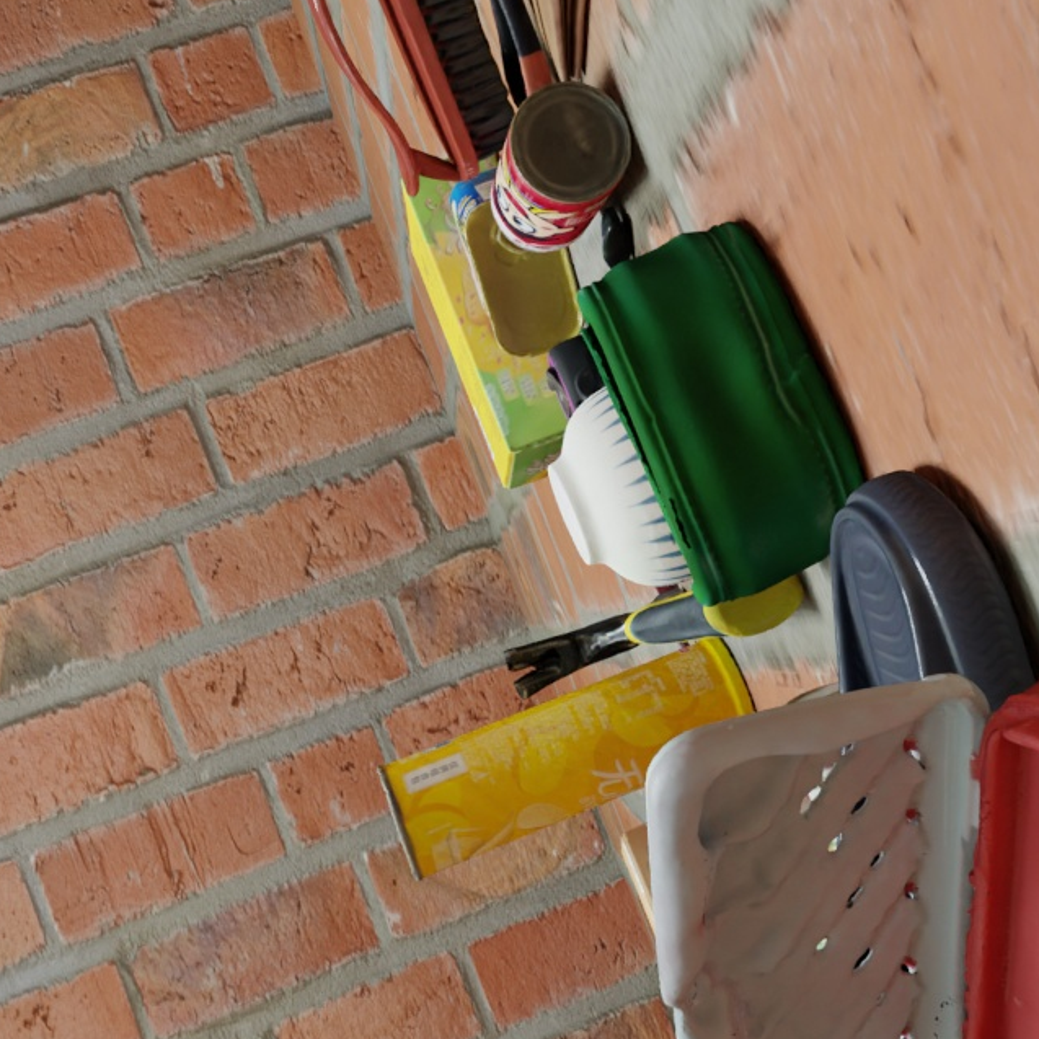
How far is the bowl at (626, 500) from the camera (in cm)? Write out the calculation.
Opposite edges: (582, 400), (664, 587)
True size across the view ~ 11.1 cm
Size in pixels = sqrt((664 - 582)**2 + (587 - 400)**2) = 204 px
Focal length ~ 1500 px
Depth = focal length * true size / size in pixels = 1500 * 11.1 / 204 = 81.6 cm
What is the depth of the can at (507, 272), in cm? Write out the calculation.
Opposite edges: (480, 173), (550, 351)
True size across the view ~ 11.9 cm
Size in pixels = sqrt((550 - 480)**2 + (351 - 173)**2) = 191 px
Depth = focal length * true size / size in pixels = 1500 * 11.9 / 191 = 93.5 cm
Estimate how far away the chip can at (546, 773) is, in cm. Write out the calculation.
Opposite edges: (398, 825), (748, 687)
True size across the view ~ 21.8 cm
Size in pixels = sqrt((748 - 398)**2 + (825 - 687)**2) = 376 px
Depth = focal length * true size / size in pixels = 1500 * 21.8 / 376 = 87.0 cm
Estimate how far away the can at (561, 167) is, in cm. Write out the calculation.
Opposite edges: (561, 81), (561, 249)
True size across the view ~ 7.9 cm
Size in pixels = 249 - 81 = 168 px
Depth = focal length * true size / size in pixels = 1500 * 7.9 / 168 = 70.5 cm
